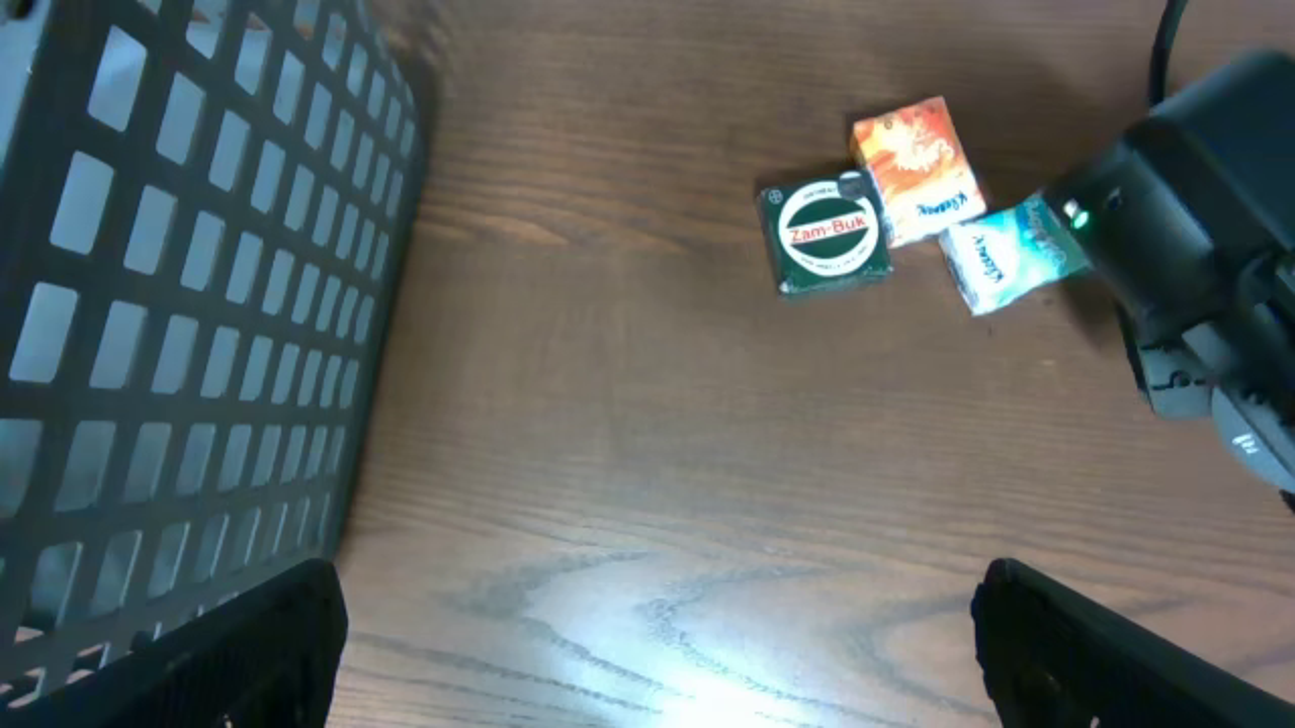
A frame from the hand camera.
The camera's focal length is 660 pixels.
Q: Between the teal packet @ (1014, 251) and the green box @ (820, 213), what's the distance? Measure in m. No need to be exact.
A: 0.11 metres.
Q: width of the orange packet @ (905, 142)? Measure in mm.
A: 49 millimetres.
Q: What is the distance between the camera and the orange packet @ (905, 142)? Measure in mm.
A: 372 millimetres.
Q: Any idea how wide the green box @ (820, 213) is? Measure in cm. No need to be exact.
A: 7 centimetres.
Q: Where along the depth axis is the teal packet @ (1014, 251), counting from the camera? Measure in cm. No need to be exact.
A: 35 centimetres.
